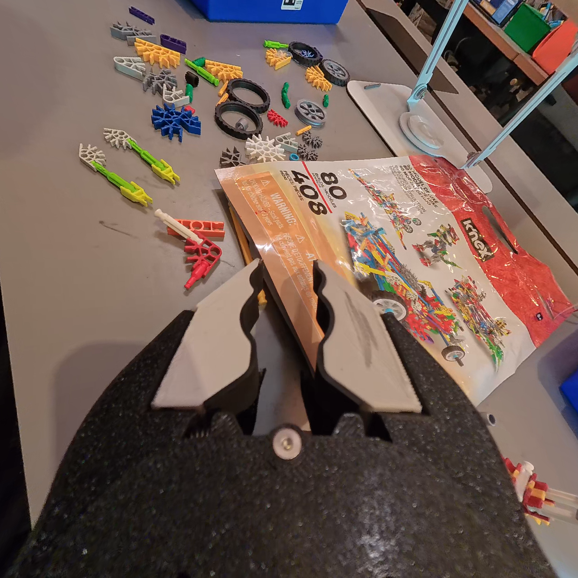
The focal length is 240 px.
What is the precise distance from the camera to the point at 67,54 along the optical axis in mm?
199

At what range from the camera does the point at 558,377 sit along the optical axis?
24.3 centimetres

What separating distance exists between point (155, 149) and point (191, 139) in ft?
0.108

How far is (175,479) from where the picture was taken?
0.046 m

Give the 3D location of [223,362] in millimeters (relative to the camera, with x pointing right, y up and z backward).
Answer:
(-20, -22, -74)

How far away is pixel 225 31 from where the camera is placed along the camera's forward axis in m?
0.292

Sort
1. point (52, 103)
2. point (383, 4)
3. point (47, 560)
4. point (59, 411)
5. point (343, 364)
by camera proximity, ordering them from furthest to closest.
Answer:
1. point (383, 4)
2. point (52, 103)
3. point (59, 411)
4. point (343, 364)
5. point (47, 560)

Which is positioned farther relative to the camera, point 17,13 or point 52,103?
point 17,13

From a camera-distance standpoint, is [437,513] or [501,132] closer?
[437,513]

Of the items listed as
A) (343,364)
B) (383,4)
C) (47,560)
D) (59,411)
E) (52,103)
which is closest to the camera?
(47,560)

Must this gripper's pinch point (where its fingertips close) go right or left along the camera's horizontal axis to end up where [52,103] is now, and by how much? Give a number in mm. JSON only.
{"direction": "left", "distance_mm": 173}

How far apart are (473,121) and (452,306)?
1.480ft

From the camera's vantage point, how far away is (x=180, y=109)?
218 millimetres

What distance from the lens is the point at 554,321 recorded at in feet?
0.891

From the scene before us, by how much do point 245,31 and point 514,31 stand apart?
1.848 meters

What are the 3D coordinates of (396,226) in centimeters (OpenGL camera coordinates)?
(10.8, 6.2, -24.2)

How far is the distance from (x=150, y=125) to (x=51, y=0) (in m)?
0.158

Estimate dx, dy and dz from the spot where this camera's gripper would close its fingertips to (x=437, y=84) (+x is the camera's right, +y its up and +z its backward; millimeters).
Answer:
(287, 382, -318)

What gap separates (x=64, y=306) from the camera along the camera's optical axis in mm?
131

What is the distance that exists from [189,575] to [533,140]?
161.3 cm

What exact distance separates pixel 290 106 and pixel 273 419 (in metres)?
0.315

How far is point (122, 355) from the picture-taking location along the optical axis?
13.1 cm

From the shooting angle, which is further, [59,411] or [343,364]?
[59,411]

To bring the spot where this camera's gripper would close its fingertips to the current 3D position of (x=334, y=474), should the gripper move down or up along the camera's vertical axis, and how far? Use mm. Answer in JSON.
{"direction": "down", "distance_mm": 51}

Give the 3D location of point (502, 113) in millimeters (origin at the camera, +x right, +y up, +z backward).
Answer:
(1428, 1178, -1624)

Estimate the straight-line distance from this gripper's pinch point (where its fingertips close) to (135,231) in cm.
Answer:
10.5

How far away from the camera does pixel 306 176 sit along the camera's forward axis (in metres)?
0.214
